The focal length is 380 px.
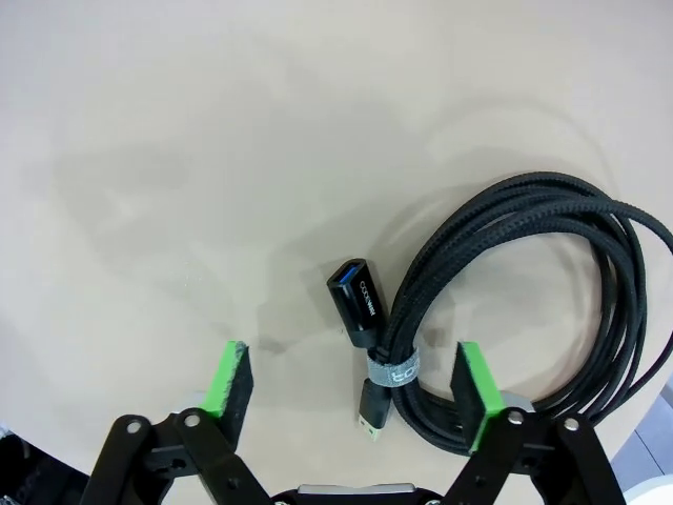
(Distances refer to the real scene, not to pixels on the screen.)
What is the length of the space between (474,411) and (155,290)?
0.135 metres

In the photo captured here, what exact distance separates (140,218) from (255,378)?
87mm

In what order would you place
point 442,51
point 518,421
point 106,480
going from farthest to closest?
point 442,51 → point 518,421 → point 106,480

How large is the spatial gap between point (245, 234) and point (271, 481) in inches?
5.77

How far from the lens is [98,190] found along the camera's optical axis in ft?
0.456

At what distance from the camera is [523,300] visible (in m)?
0.148

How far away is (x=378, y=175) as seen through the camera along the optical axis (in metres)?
0.134

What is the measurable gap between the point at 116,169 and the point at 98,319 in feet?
0.249

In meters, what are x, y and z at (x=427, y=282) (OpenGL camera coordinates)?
(0.031, -0.007, -0.129)

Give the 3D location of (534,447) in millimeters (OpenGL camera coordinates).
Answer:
(53, -50, -84)

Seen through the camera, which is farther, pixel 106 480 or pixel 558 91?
pixel 558 91

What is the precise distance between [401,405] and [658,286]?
0.143m

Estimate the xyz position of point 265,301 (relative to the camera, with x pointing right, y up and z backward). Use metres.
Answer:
(-0.029, -0.016, -0.152)

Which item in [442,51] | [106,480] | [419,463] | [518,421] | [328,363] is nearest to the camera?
[106,480]

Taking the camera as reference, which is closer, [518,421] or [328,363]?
[518,421]

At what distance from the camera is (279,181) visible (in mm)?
136

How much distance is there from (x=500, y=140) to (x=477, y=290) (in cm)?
6.0

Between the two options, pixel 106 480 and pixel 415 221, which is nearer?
pixel 106 480

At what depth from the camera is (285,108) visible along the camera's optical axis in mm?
127

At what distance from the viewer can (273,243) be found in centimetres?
14.4

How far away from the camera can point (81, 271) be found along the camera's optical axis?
0.152 m

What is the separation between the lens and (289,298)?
151 millimetres

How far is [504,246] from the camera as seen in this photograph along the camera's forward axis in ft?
0.461
